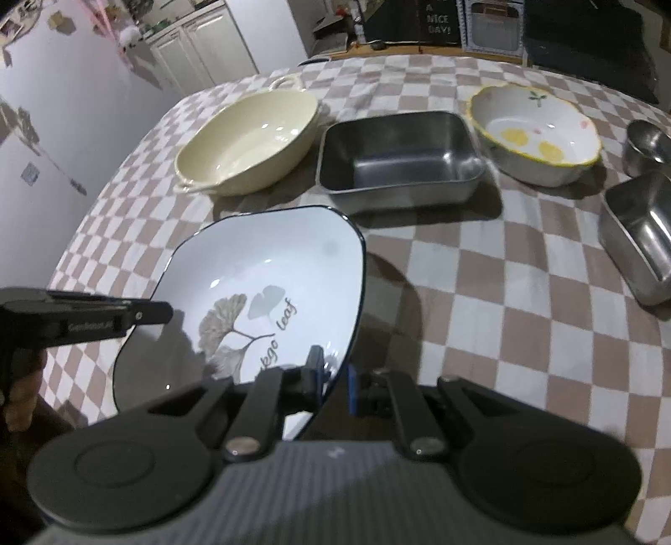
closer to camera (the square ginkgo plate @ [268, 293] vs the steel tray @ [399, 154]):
the square ginkgo plate
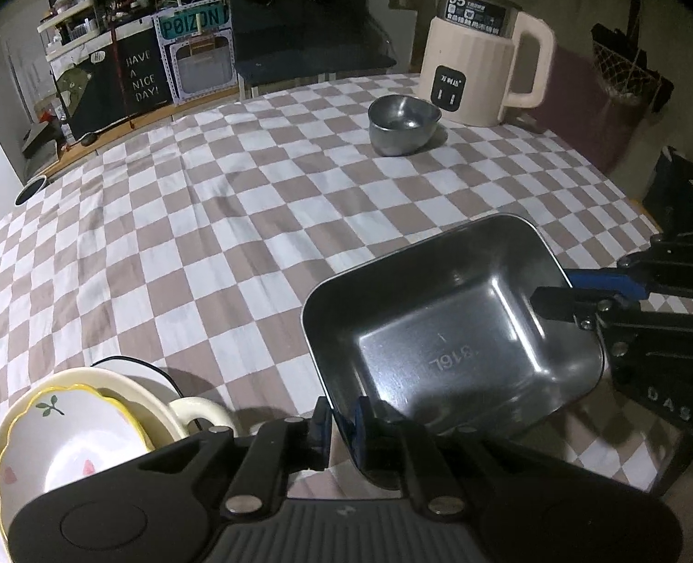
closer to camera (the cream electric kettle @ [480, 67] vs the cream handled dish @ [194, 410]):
the cream handled dish
